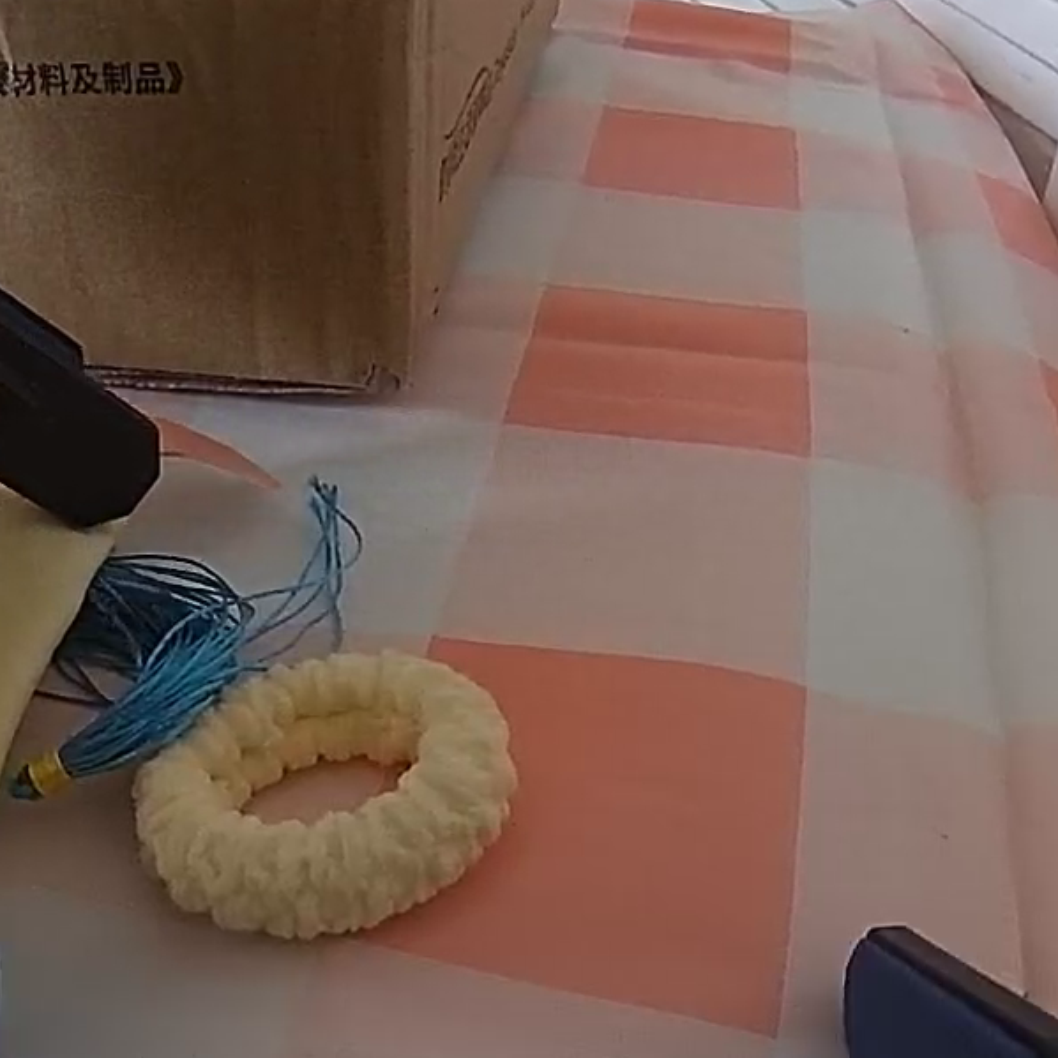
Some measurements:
Prompt: Would the cream scrunchie seen at [345, 869] make it through a 0.73 inches-wide passage? Return a boolean.
Response: false

Prompt: Compare the depth of the cardboard box seen at [218, 152] and the cream scrunchie seen at [345, 869]; which is closer to the camera?
Response: the cream scrunchie

